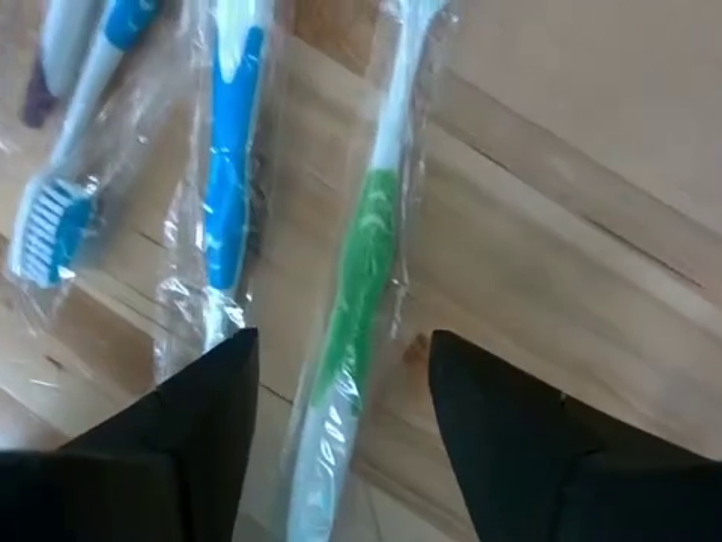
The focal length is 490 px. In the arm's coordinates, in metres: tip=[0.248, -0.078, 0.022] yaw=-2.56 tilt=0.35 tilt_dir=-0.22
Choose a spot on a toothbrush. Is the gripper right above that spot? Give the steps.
Toothbrush: at (330, 423)
Spot straight below the gripper: (364, 342)
Offset right in the image ≈ -0.009 m
Offset up in the image ≈ -0.023 m
Image right, in the arm's axes = (cos(yaw), sin(yaw)) = (cos(-2.56), sin(-2.56)) = (-0.836, -0.549)
Image up, in the arm's axes = (-sin(yaw), cos(yaw)) = (0.549, -0.836)
Move = offset right · image right + offset up · image up = -0.009 · (-0.836, -0.549) + (-0.023) · (0.549, -0.836) = (-0.005, 0.024) m
Target = tip + move = (0.248, -0.078) + (-0.005, 0.024) = (0.243, -0.054) m
Length of the move = √((-0.005)² + 0.024²) = 0.025 m
Lined up (within 0.02 m)? 0.025 ≥ 0.02, so no
